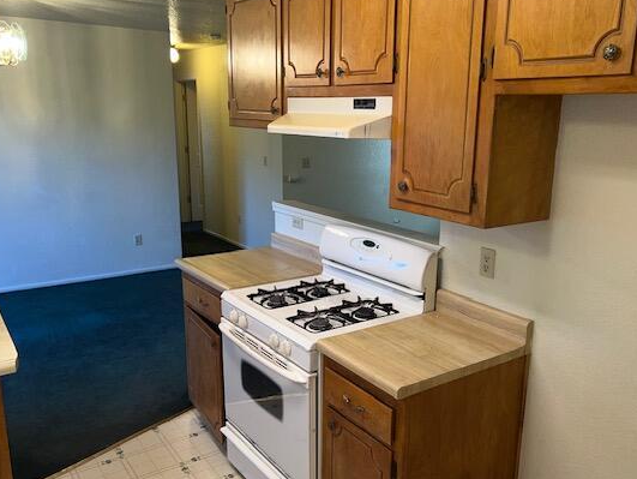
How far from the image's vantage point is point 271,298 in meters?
2.48

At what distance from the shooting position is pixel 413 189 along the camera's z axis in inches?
78.6

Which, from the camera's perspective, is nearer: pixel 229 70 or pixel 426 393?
pixel 426 393

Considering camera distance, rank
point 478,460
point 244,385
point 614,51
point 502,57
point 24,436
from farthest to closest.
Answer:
point 24,436 → point 244,385 → point 478,460 → point 502,57 → point 614,51

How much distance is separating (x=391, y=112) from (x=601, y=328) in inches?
40.6

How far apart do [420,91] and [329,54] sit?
0.63m

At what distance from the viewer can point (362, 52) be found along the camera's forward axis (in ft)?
7.15

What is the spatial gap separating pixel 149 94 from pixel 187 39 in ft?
2.82

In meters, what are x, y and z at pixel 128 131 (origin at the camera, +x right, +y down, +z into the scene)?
(-1.93, -1.10, 5.82)

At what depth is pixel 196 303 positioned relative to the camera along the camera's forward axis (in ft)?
9.79

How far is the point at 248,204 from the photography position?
22.0 feet

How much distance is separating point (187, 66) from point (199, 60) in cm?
40

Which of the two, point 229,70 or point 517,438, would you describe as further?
point 229,70

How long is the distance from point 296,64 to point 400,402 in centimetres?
163

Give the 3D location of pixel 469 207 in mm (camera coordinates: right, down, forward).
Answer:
(479, -103, 1775)

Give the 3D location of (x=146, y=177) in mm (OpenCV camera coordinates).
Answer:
(-1805, -656, 6007)

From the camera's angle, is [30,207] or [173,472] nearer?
[173,472]

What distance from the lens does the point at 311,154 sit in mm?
3734

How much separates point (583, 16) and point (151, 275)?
5.29 m

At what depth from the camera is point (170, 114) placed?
603cm

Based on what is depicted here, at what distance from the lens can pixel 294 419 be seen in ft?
7.16

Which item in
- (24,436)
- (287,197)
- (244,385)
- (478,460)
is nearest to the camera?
(478,460)

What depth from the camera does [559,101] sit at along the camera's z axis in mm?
1807
